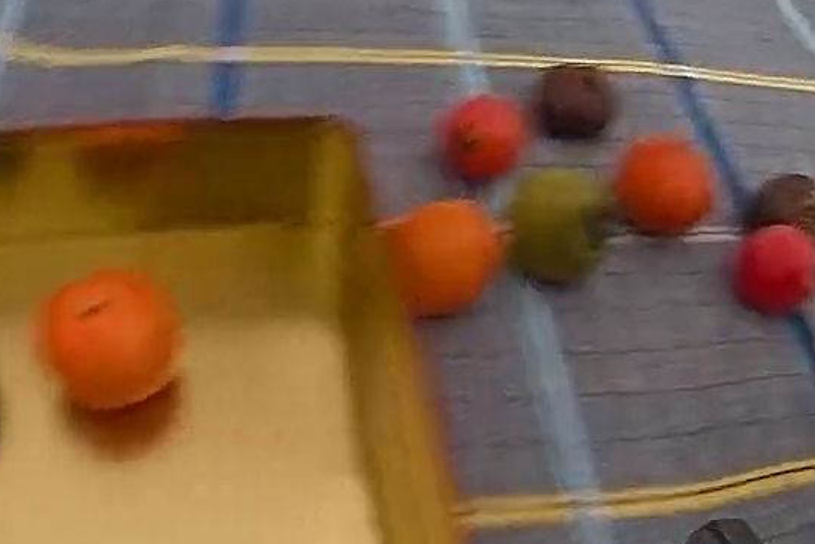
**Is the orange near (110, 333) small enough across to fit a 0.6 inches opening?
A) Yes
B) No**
B) No

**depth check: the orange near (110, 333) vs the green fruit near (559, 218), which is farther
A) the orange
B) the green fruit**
B) the green fruit

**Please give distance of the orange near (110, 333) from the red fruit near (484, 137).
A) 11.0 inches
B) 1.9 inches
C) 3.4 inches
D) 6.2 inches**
D) 6.2 inches

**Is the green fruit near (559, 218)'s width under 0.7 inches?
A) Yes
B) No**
B) No

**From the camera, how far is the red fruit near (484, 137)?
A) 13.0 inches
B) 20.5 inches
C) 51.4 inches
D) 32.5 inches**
A) 13.0 inches

